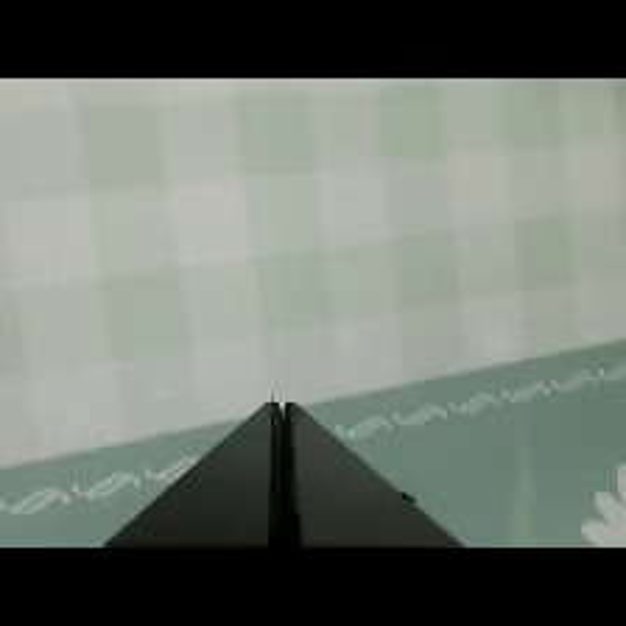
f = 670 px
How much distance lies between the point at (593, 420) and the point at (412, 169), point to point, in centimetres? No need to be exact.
Somewhere around 19 centimetres.
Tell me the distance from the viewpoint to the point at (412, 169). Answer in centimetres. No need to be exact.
It's roughly 37 centimetres from the lens.
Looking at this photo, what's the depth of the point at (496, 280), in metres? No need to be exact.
The depth is 0.39 metres.
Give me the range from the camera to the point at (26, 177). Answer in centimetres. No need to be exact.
31 centimetres, roughly.
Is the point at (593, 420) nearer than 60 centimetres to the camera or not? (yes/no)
yes
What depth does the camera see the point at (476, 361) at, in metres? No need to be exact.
0.39 metres from the camera.
